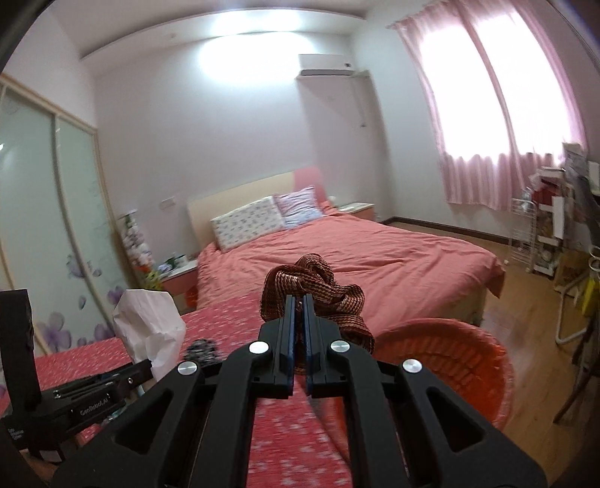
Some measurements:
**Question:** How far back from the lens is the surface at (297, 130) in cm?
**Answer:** 235 centimetres

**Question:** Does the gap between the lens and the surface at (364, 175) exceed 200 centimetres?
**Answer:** Yes

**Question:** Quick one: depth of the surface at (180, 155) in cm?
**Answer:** 196 centimetres

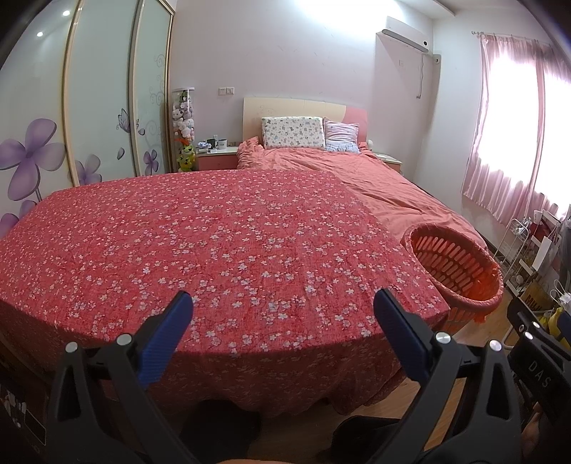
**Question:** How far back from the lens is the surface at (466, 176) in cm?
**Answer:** 183 centimetres

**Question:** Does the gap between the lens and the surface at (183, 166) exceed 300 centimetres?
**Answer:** No

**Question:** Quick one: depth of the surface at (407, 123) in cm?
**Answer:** 236 centimetres

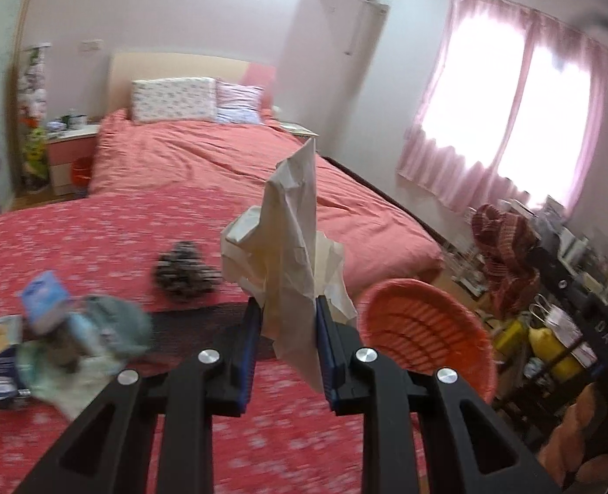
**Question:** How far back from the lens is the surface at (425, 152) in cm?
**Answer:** 219 centimetres

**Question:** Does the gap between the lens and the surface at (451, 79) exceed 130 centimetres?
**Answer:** Yes

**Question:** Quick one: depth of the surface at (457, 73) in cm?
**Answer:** 174 centimetres

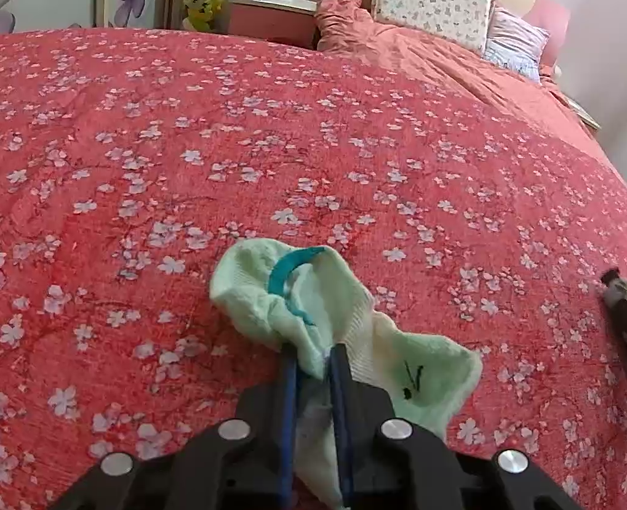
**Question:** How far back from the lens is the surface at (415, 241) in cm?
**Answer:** 19 centimetres

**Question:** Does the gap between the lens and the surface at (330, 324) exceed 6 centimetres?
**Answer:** Yes

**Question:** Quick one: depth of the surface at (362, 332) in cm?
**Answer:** 13 centimetres

